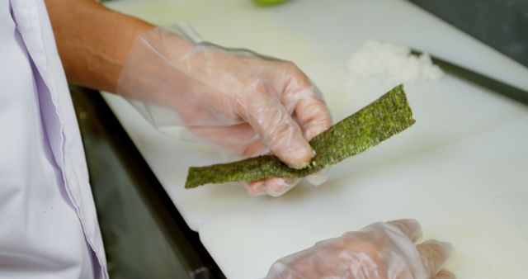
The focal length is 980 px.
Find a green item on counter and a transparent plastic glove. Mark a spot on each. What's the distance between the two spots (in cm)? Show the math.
Green item on counter: at (323, 144), depth ≈ 72.7 cm
Transparent plastic glove: at (226, 97), depth ≈ 75.5 cm
Offset in the image plane ≈ 8.1 cm
Depth offset = 75.5 − 72.7 = 2.8 cm
Straight-line distance = √(offset in the image plane² + depth offset²) = √(8.1² + 2.8²) = 8.6 cm
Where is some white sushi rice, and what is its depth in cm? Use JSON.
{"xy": [391, 63], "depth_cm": 88.0}
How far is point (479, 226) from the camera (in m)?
0.712
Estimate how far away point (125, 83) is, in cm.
80.3
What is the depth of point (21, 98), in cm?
62.6
